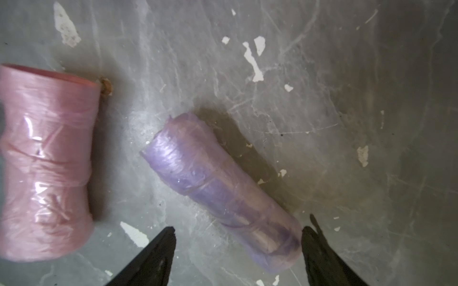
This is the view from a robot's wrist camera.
**Question:** Scanning the image like a line of Arabic text, which would you come to first, the purple roll at pixel [213, 178] or the pink roll at pixel [47, 160]?
**Answer:** The purple roll

**Question:** Sweeping your gaze from the left side of the picture, which of the purple roll at pixel [213, 178] or the pink roll at pixel [47, 160] would you notice earlier?
**Answer:** The pink roll

